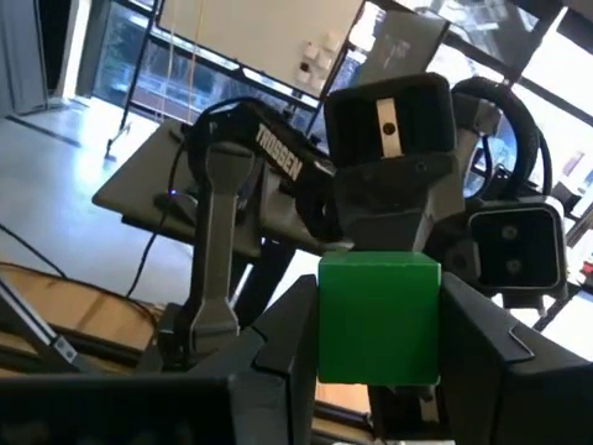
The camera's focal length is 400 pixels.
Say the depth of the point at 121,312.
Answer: 70 cm
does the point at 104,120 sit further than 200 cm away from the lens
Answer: Yep
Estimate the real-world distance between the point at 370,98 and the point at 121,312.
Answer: 64 cm
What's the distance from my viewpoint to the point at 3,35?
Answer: 261 cm
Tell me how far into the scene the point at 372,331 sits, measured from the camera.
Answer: 9 cm
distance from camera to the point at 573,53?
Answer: 297 cm
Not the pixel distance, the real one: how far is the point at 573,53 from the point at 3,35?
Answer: 402 cm
